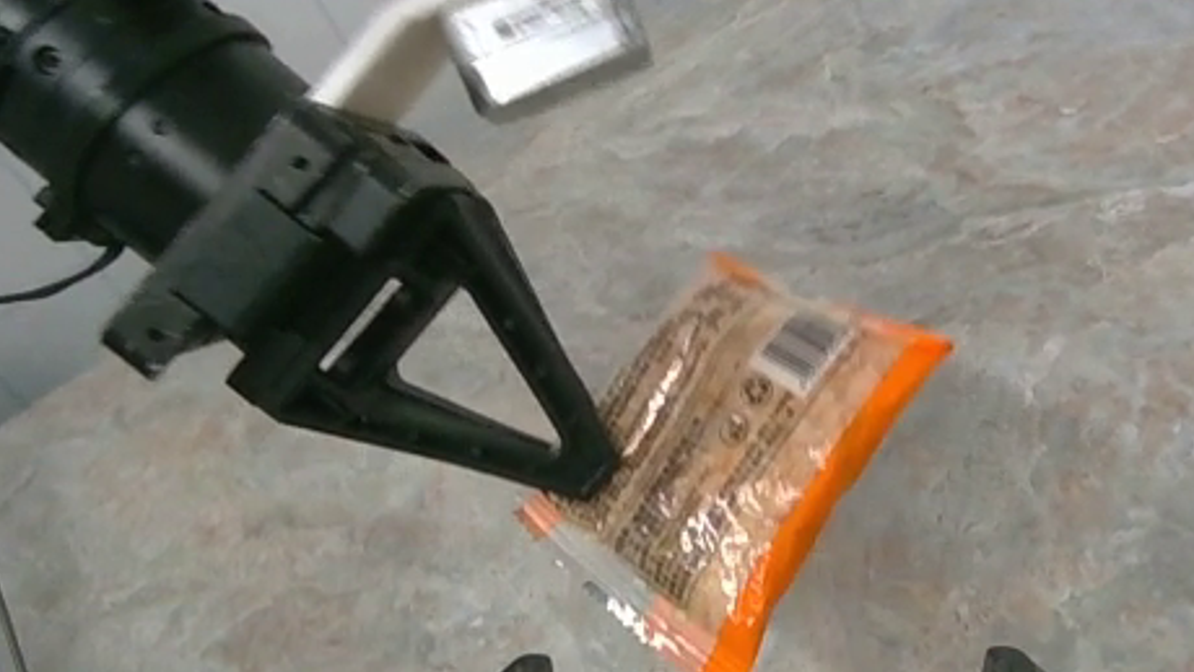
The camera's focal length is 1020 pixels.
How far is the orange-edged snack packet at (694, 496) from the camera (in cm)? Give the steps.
True size ≈ 9.1 cm
Edge pixels: (621, 618), (814, 301)
Apparent size = √((814 - 621)² + (618 - 301)²) = 371 px
Depth = focal length × true size / apparent size = 1020 × 9.1 / 371 = 25.0 cm
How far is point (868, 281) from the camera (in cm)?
43.8
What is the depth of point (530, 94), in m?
0.223
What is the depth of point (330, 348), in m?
0.227
